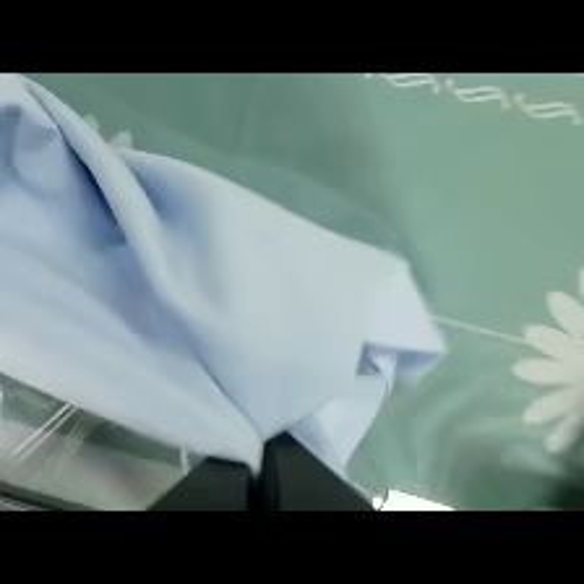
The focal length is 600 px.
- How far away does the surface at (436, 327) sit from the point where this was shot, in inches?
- Looks like 13.6 in.
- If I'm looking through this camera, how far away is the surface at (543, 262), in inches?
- I'd estimate 12.9 in.
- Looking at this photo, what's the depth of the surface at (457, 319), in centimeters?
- It's about 34.2 cm away.
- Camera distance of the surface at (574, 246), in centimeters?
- Looks like 32.2 cm.
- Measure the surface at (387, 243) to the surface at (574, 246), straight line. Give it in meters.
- 0.098 m or so.
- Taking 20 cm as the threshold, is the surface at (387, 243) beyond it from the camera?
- yes
